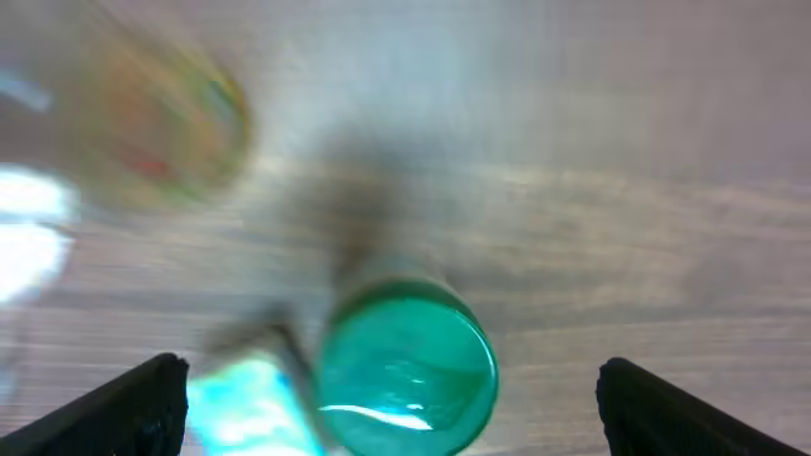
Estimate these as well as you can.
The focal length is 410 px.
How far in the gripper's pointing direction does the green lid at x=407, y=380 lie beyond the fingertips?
I'd say 1.3 inches.
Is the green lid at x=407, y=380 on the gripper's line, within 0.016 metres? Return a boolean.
false
